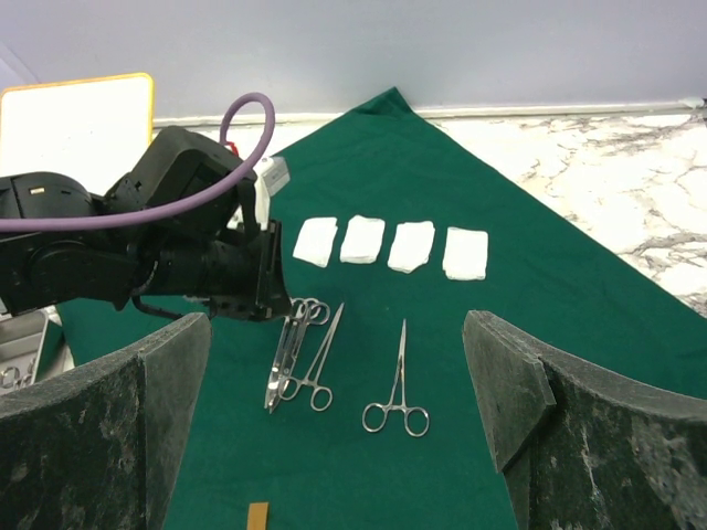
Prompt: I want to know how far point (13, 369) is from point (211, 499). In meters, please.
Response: ~0.343 meters

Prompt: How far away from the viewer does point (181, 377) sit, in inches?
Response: ~4.8 inches

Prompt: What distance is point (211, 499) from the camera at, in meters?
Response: ~0.420 meters

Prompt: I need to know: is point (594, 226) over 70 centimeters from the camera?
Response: No

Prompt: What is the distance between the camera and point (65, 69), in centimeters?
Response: ~77.1 centimeters

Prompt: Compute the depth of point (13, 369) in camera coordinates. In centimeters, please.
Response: ~55.5 centimeters

